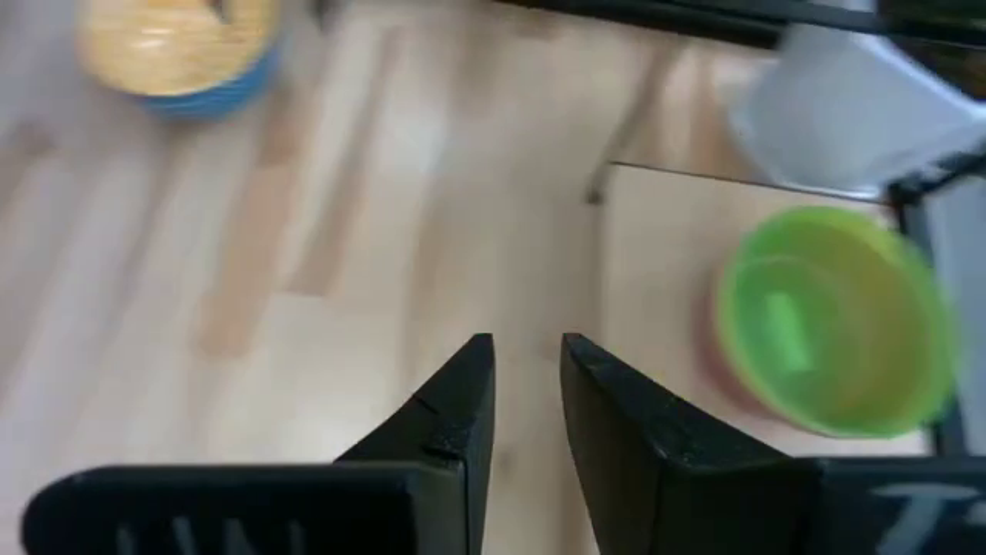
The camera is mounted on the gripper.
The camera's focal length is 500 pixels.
A gripper closing on the green bowl needs an opening of about 113 mm.
The distance between the lens and the white pot is 299 mm.
The vector from the green bowl at (x=834, y=330) to the white pot at (x=848, y=117) has a length of 131 mm.
